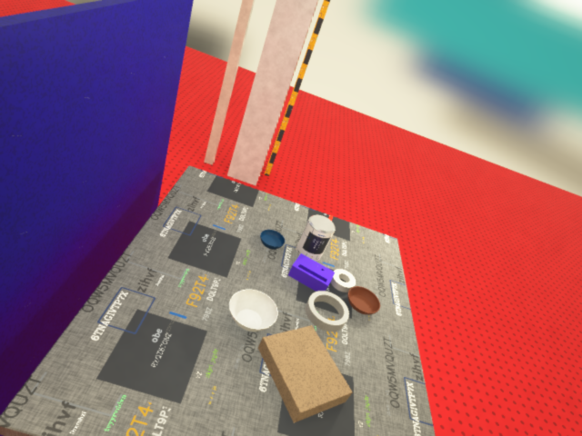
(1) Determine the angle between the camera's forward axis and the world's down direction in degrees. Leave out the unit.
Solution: 57
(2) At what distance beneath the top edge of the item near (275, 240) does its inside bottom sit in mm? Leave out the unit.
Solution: 14
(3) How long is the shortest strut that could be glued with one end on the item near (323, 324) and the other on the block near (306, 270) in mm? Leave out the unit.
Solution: 9
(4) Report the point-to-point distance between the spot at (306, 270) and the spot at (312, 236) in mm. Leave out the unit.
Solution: 90
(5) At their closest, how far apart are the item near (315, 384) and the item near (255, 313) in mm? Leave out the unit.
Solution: 15
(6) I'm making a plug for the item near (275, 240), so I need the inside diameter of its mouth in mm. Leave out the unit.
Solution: 68
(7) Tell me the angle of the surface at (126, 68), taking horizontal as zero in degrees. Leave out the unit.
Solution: 90
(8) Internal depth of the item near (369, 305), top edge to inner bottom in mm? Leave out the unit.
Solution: 19
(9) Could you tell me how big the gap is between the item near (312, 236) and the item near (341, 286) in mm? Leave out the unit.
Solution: 56
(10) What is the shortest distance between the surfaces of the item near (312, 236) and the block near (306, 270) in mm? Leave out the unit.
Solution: 25
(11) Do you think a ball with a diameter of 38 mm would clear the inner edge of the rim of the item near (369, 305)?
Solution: yes
